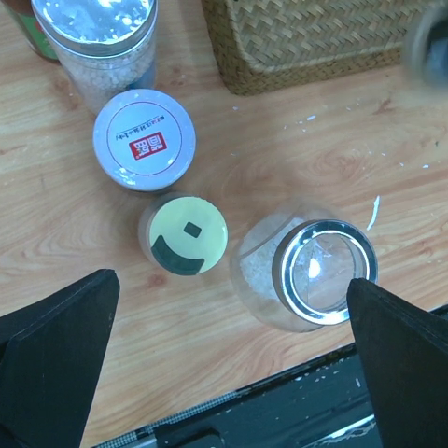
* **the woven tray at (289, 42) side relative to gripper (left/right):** right
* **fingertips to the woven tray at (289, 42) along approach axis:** 0.274 m
